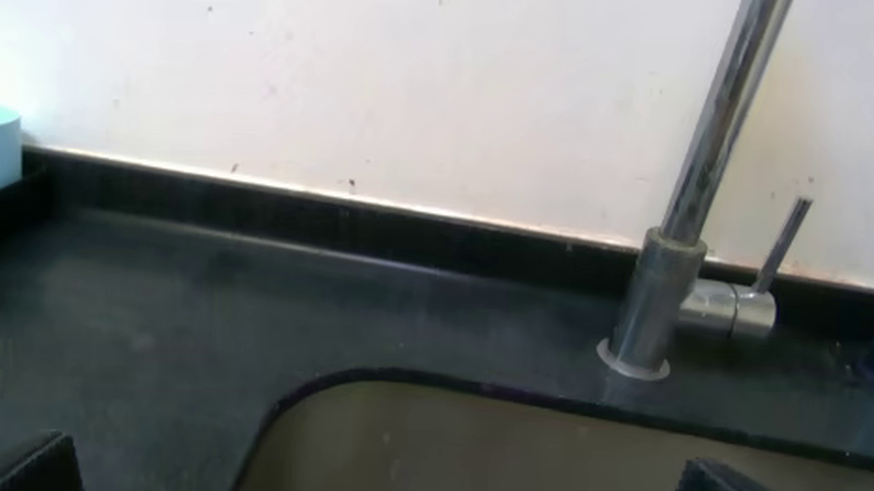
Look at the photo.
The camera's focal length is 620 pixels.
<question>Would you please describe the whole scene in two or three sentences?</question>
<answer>A dark countertop with a sink basin sits against a pale, speckled wall. A metal faucet with a side lever stands behind the basin on the right, and part of a light blue object shows at the left edge. Dark gripper tips are visible at the bottom of the view.</answer>
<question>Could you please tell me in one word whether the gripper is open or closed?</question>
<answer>Open</answer>
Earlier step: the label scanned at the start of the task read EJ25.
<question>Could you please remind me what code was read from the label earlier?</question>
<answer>The label read EJ25.</answer>
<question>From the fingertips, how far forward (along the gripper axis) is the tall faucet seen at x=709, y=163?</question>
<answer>27.5 cm</answer>
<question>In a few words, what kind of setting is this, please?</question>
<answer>A dark countertop with a sink</answer>
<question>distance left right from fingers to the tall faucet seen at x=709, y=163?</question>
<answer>18.9 cm to the right</answer>
